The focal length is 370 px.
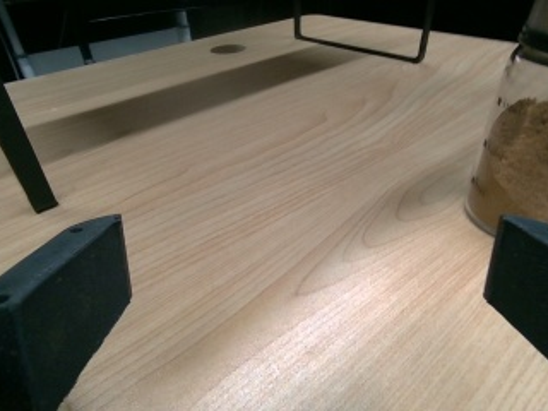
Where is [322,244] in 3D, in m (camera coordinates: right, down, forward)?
(0.027, 0.021, 0.205)

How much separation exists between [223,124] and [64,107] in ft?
0.579

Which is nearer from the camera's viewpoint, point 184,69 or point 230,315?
point 230,315

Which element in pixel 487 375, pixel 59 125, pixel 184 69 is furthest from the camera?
pixel 184 69

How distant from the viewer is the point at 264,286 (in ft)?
0.597

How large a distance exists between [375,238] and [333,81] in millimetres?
253

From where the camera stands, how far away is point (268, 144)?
0.297m

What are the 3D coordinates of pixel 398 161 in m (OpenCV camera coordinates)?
(0.090, -0.032, 0.270)

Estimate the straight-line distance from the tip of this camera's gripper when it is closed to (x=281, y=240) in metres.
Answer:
0.095

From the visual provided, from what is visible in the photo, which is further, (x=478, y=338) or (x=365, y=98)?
(x=365, y=98)

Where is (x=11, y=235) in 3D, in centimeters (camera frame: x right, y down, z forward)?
(-15.7, 1.8, 21.8)

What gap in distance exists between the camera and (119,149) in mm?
298

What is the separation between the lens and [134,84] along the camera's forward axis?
1.377 feet

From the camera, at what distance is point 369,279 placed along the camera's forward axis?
0.183 m

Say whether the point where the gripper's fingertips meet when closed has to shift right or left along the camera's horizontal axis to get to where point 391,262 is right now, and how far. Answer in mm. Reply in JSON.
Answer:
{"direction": "right", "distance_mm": 52}

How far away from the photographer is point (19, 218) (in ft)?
0.760

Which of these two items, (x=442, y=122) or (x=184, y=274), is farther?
(x=442, y=122)

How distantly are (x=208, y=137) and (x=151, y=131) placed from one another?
55mm

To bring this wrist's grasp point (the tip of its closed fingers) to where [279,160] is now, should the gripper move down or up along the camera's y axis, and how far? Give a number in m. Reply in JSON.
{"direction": "up", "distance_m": 0.041}

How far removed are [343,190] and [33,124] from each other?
0.296 metres

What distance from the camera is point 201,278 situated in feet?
0.616

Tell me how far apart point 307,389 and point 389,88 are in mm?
329

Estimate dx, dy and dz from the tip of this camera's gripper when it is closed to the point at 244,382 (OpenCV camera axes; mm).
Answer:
(-20, 61, 30)

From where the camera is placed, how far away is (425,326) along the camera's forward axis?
0.161 metres

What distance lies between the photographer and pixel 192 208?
0.234m

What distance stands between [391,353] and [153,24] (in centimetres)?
119.6

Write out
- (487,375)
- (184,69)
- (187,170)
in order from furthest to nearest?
(184,69), (187,170), (487,375)
